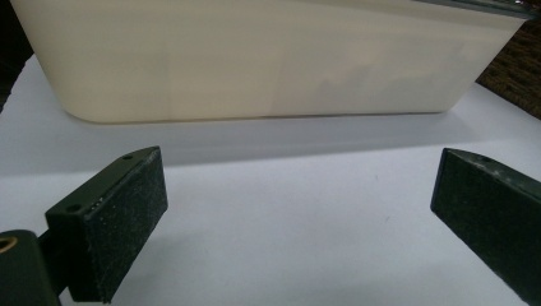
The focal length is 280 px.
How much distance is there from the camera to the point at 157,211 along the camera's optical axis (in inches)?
3.33

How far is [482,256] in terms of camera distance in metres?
0.074

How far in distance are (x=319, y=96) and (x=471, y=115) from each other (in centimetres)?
15.2

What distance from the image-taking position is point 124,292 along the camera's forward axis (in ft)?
0.282

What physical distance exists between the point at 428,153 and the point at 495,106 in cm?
14.3

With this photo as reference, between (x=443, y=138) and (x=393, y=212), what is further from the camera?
(x=443, y=138)

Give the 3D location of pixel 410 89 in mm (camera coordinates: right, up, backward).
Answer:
(95, 43, -187)

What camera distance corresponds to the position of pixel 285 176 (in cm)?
13.7

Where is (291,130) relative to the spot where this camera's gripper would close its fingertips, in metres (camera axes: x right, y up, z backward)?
(0.003, 0.015, -0.055)

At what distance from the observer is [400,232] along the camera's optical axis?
0.123m

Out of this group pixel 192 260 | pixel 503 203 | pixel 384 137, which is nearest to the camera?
pixel 503 203

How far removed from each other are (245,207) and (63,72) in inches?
3.91

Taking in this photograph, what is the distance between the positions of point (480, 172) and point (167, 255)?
10.1 cm

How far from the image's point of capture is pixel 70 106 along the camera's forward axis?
13.4 centimetres

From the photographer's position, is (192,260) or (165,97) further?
(165,97)

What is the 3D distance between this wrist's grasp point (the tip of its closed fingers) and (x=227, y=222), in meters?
0.038

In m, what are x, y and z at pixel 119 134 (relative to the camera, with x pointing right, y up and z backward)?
(-0.076, 0.009, -0.139)

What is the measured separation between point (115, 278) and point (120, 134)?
0.093 meters

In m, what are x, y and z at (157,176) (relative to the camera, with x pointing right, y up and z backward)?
(-0.034, -0.007, -0.084)

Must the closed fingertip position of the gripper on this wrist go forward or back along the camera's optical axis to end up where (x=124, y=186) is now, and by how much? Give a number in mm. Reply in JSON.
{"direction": "back", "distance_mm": 44}

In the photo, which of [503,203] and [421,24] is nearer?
[503,203]

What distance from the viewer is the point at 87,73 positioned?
4.77 inches

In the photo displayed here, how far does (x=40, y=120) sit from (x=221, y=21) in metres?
0.104

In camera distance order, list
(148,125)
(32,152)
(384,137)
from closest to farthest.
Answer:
1. (32,152)
2. (148,125)
3. (384,137)

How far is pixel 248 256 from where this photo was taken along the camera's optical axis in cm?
10.2

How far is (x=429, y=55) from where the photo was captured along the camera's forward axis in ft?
0.555

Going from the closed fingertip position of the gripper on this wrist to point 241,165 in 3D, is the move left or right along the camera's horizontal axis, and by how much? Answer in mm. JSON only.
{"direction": "left", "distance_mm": 24}
